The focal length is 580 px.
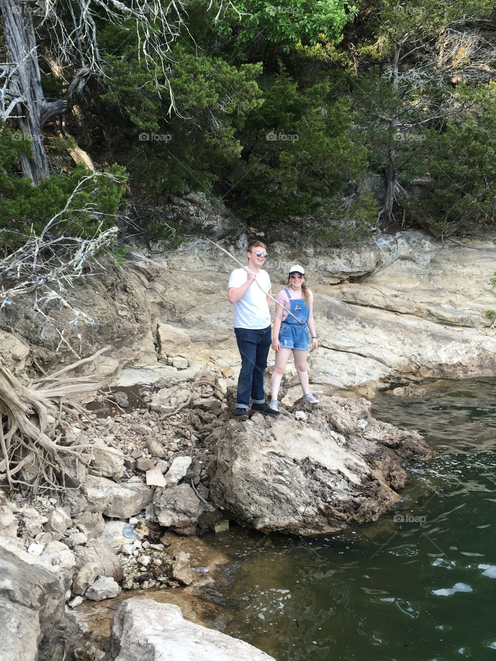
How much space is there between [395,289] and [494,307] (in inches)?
83.7

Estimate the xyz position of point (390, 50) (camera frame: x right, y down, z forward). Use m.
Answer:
(3.33, -6.52, 13.56)

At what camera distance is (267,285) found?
6.24 meters

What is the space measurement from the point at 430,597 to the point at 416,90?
12.5m

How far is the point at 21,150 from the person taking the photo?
7.71 metres

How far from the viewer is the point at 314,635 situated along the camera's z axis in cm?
412

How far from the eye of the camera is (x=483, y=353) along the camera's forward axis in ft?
35.1

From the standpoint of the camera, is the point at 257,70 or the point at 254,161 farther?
the point at 254,161

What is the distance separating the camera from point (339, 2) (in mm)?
11253

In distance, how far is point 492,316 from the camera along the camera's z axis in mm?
11781

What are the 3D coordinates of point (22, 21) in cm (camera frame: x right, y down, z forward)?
(-330, -453, 878)

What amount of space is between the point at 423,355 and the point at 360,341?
47.6 inches

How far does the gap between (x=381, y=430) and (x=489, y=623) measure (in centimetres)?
321

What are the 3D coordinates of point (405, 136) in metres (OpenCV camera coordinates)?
(3.73, -4.58, 13.66)

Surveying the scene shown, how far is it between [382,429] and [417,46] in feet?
35.8

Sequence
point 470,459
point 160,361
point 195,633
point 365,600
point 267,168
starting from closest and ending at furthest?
point 195,633 < point 365,600 < point 470,459 < point 160,361 < point 267,168

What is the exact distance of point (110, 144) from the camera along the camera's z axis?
10875 mm

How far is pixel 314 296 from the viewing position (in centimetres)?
1157

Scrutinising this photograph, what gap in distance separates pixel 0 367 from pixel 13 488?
1.19 metres

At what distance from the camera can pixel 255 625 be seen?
169 inches

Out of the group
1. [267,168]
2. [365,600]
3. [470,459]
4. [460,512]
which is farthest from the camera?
[267,168]

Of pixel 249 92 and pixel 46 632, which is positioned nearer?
pixel 46 632

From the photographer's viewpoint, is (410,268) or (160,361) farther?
(410,268)
